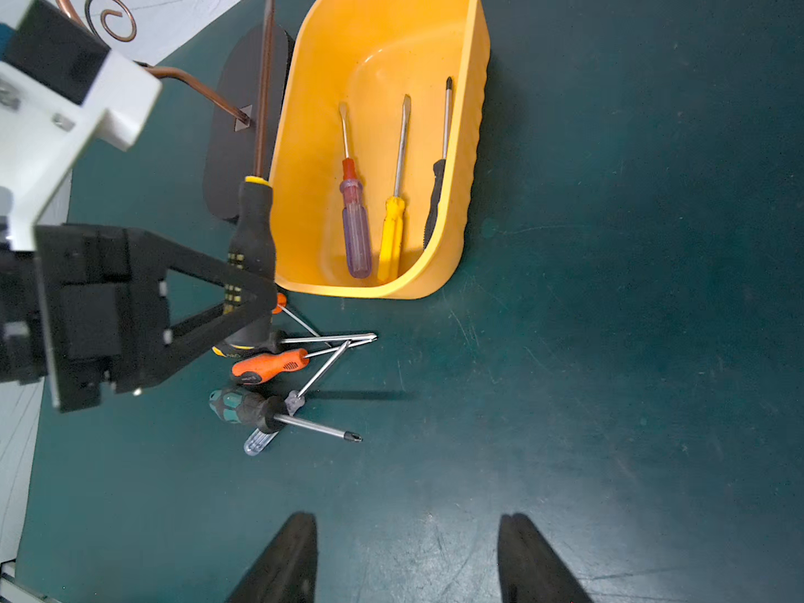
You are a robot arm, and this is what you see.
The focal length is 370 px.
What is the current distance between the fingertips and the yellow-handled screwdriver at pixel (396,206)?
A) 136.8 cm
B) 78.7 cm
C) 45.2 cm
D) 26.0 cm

D

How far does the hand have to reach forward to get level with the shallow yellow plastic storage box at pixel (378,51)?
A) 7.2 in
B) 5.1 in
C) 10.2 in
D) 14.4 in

D

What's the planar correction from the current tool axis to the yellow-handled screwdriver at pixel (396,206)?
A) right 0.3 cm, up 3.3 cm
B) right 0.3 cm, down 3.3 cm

A

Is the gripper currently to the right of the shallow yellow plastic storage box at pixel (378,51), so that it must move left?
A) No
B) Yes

B

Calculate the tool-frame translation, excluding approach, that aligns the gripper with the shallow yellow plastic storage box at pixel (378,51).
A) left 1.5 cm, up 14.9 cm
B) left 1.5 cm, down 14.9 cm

A

